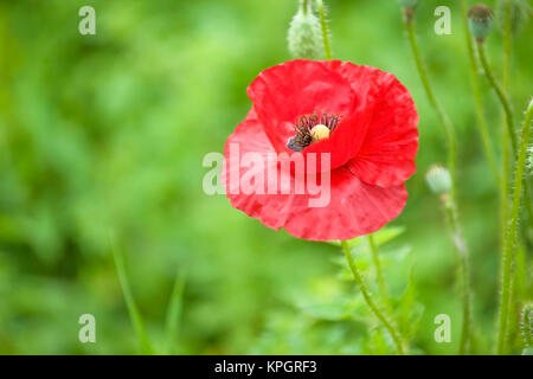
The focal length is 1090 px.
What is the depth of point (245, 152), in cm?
42.4
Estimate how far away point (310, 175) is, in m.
0.407
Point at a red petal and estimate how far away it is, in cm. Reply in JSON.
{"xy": [296, 210], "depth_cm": 39.4}
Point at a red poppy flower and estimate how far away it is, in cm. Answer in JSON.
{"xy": [346, 135], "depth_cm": 39.3}
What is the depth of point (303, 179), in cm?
40.3
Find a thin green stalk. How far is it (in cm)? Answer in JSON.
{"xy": [435, 101], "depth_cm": 46.2}
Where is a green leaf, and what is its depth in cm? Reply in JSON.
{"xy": [130, 300], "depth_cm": 47.4}
